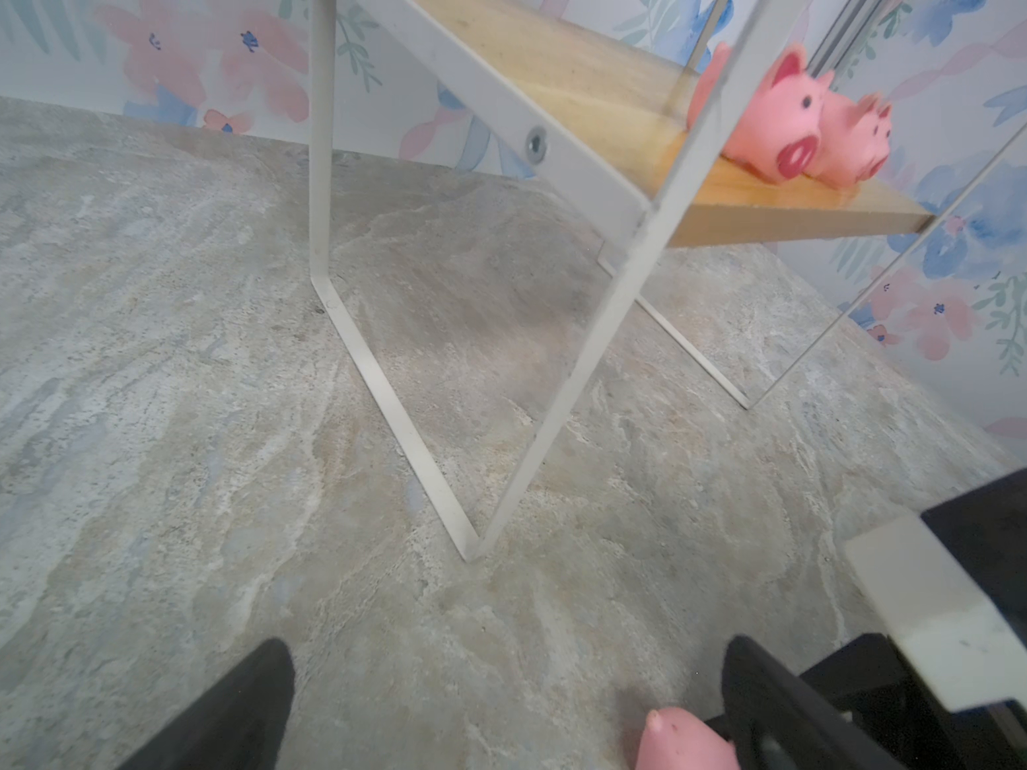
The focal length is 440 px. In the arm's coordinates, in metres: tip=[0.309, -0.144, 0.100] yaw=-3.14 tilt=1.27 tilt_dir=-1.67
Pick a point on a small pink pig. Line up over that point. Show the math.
Small pink pig: at (687, 761)
Going straight down, the gripper lands at: (425, 753)
Error right in the picture ≈ 0.092 m
Error up in the picture ≈ -0.002 m
Picture right, in the arm's axes = (cos(yaw), sin(yaw)) = (cos(-3.14), sin(-3.14)) = (-1.000, -0.002)
Picture up, in the arm's axes = (-sin(yaw), cos(yaw)) = (0.002, -1.000)
Move = error right * picture right + error up * picture up = 0.092 * (-1.000, -0.002) + (-0.002) * (0.002, -1.000) = (-0.092, 0.002) m
Target = tip + move = (0.309, -0.144) + (-0.092, 0.002) = (0.217, -0.142) m
Length of the move = sqrt((-0.092)^2 + 0.002^2) = 0.092 m
Lined up already (within 0.02 m)? 0.092 >= 0.02, so no
